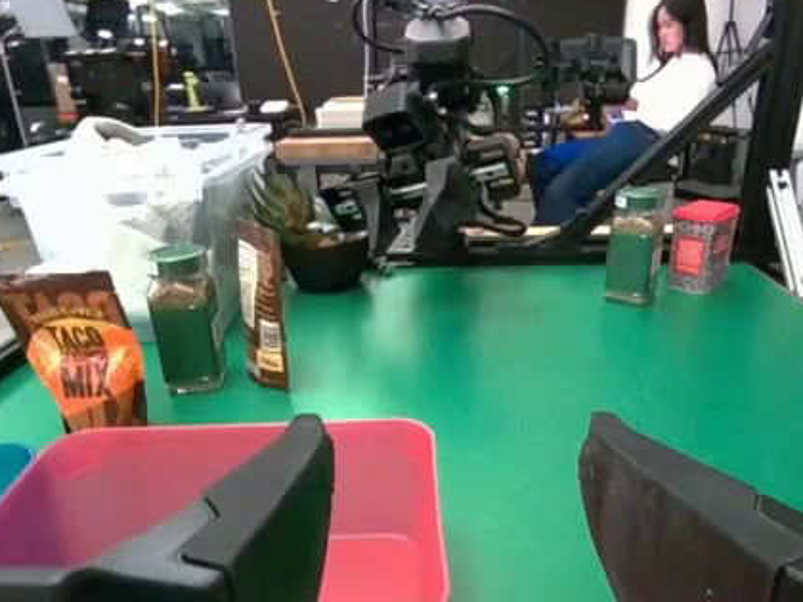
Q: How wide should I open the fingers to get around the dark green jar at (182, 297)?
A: 48 millimetres
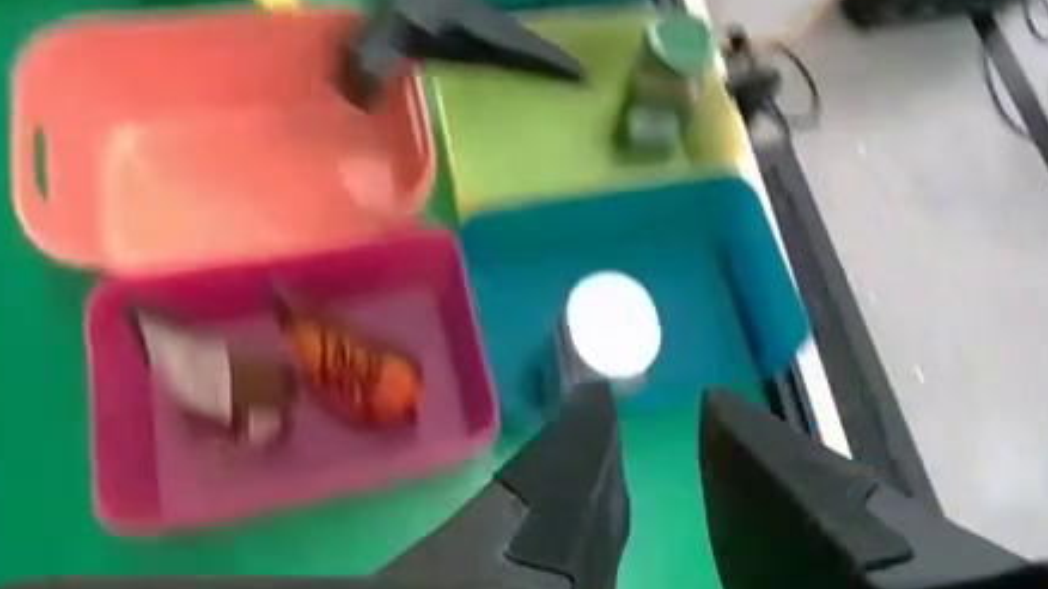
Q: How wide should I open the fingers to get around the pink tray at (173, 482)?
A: 126 millimetres
